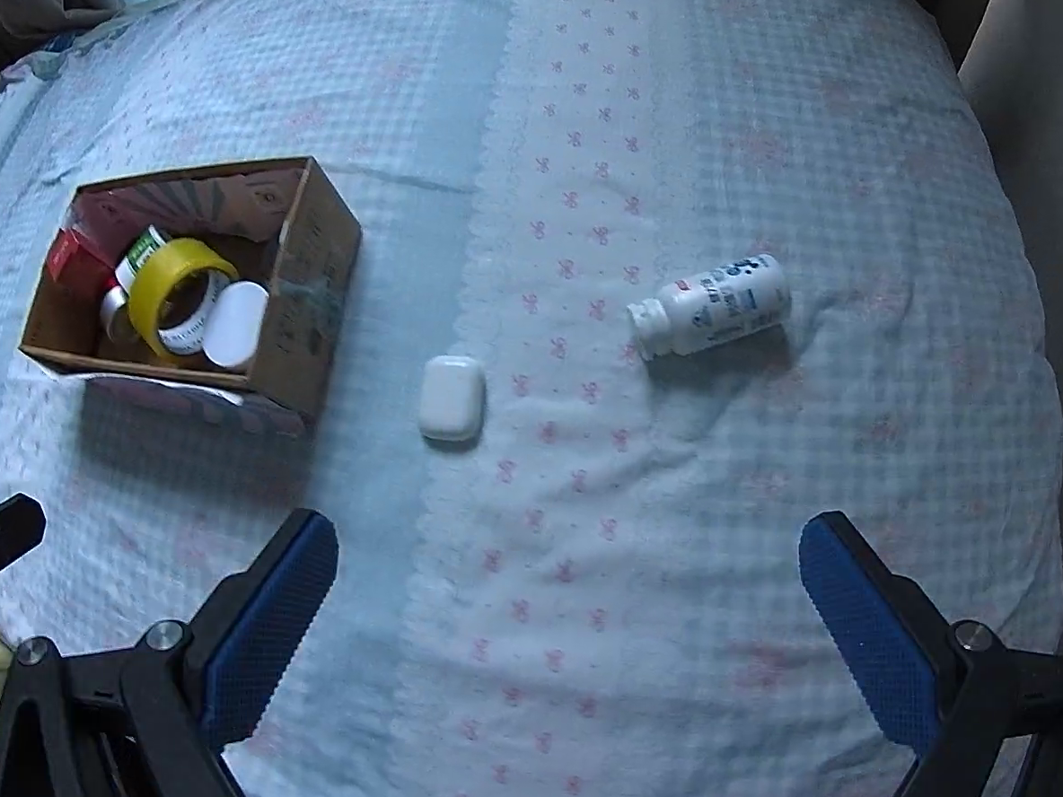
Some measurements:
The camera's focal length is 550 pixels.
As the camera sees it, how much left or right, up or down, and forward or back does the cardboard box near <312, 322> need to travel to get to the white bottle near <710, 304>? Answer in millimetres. 262 millimeters right, 8 millimeters up, 21 millimeters back.
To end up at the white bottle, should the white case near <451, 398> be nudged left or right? Right.
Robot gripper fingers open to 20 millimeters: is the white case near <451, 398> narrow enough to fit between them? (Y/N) N.
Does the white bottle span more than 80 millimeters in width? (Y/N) N.
